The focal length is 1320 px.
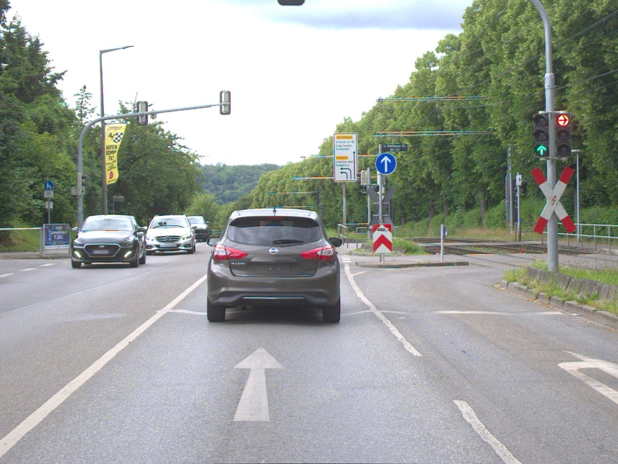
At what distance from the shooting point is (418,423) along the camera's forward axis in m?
9.52

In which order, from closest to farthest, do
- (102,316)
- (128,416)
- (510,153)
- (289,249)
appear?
(128,416)
(289,249)
(102,316)
(510,153)

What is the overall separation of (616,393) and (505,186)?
226ft

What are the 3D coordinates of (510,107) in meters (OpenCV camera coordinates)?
(10.55, -6.48, 69.29)

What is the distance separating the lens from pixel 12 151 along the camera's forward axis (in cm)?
5010

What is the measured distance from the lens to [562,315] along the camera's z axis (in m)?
19.4

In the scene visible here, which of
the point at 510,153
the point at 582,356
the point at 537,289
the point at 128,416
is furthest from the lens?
the point at 510,153

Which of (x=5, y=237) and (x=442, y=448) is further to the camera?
(x=5, y=237)

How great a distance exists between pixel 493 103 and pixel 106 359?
218 feet

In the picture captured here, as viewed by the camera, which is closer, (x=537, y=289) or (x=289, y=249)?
(x=289, y=249)

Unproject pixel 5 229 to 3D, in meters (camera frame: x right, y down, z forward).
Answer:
(-11.36, -0.10, 49.51)

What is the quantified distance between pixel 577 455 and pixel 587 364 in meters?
4.90

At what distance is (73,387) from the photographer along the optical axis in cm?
1128

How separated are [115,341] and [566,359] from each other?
202 inches

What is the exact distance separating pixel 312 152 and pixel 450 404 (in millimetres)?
58478

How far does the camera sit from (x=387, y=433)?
911 cm

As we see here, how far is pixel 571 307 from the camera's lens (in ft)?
67.2

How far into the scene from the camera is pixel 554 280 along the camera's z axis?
2391 centimetres

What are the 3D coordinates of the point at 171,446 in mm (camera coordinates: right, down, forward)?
(-884, 1365, 8493)

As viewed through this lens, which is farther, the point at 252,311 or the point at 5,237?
the point at 5,237

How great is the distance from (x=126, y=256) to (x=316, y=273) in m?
19.8

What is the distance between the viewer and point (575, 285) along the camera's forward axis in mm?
22320

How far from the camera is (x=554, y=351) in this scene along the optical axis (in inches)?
562
